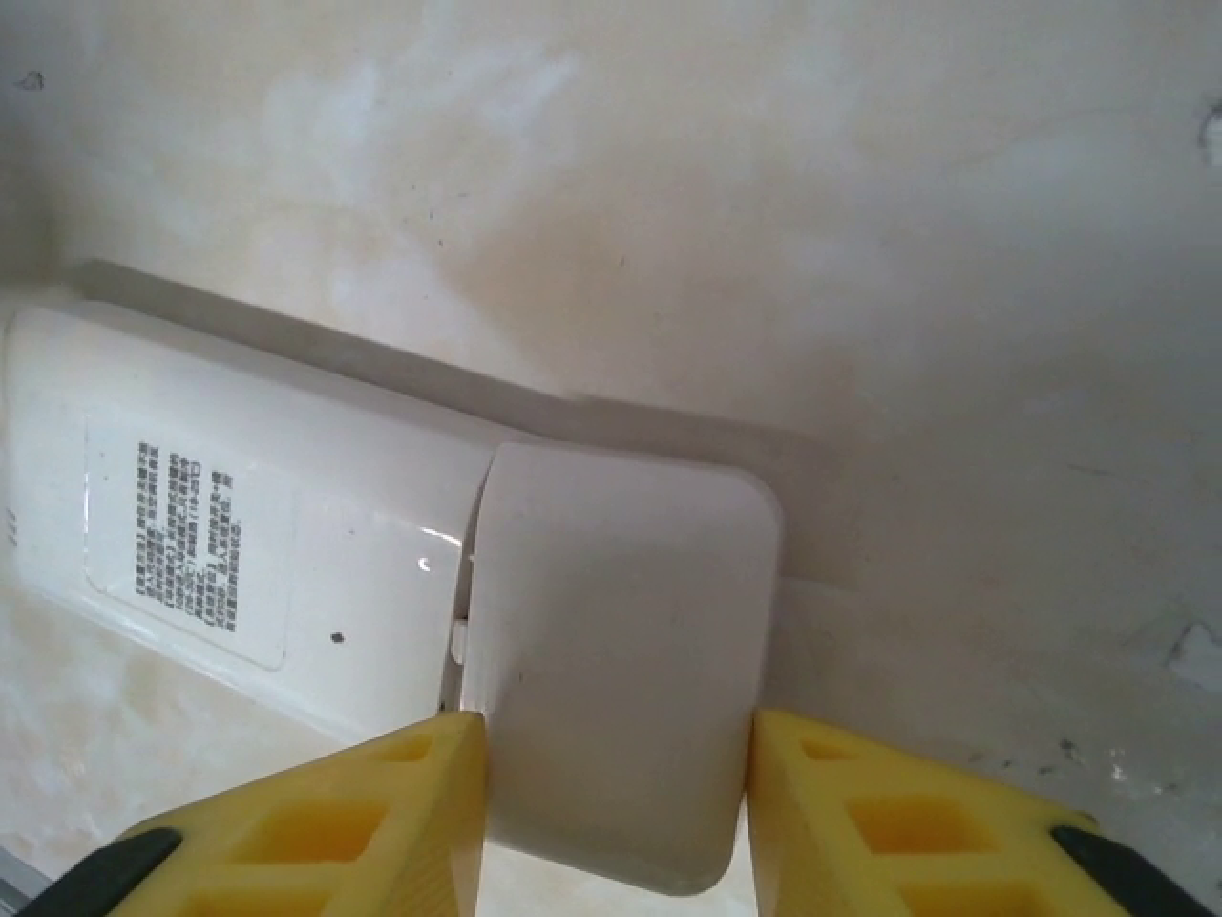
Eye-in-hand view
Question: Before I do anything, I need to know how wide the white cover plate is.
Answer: approx. 38 millimeters

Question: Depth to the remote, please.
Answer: approx. 104 millimeters

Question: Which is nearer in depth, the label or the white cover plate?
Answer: the white cover plate

